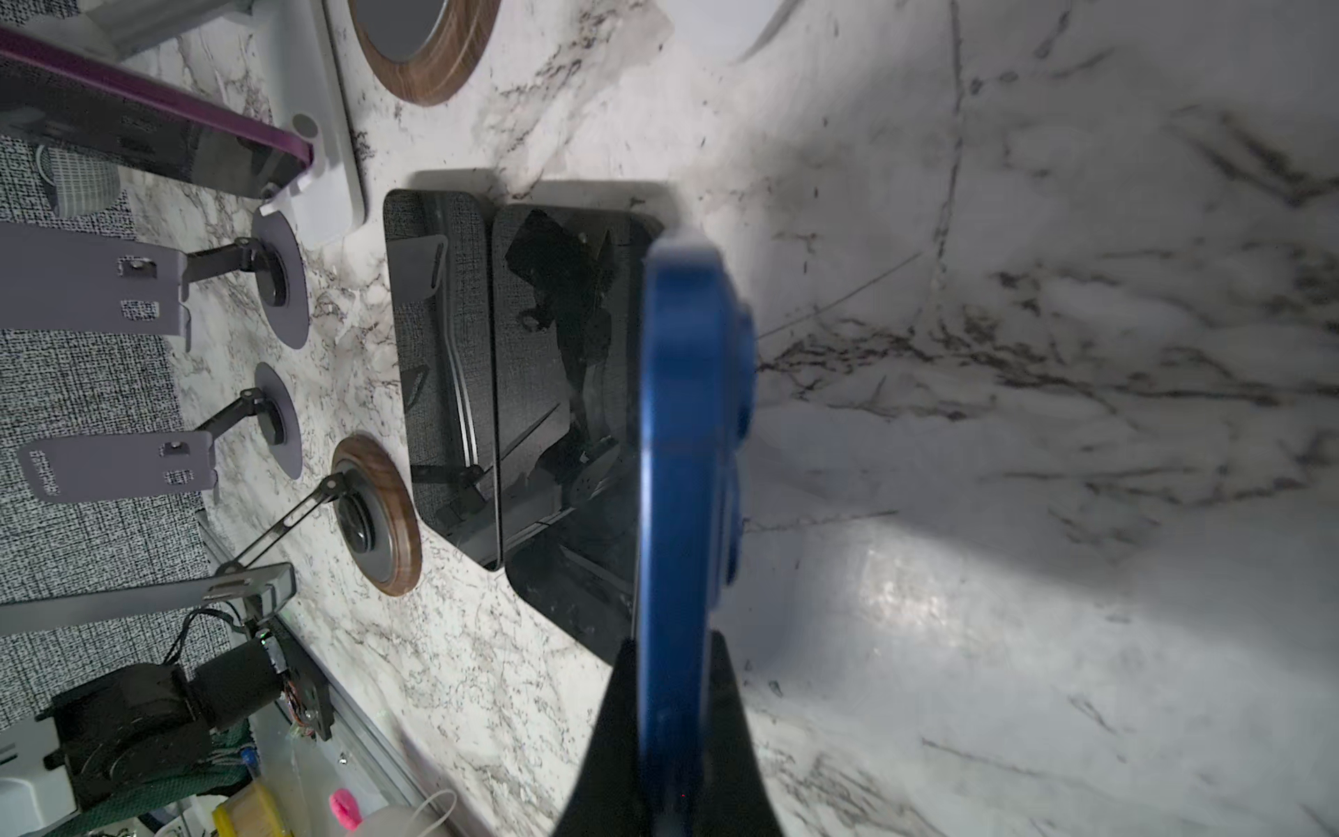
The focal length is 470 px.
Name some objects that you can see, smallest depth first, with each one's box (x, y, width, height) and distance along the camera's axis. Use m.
round wooden charging stand: [349, 0, 152, 106]; 0.161 m
white plastic object: [229, 0, 136, 248]; 0.226 m
round wooden charging stand: [331, 434, 91, 162]; 0.255 m

